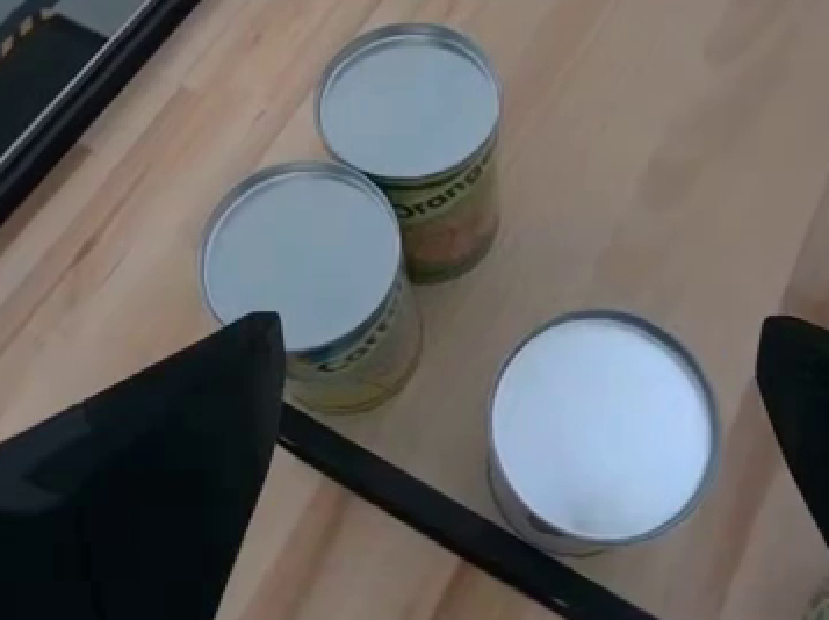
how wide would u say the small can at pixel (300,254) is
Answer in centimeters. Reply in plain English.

Just about 6.0 centimetres.

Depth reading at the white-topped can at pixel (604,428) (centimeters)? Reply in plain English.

22.1 centimetres.

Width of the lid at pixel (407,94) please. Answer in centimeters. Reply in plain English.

6.5 centimetres, roughly.

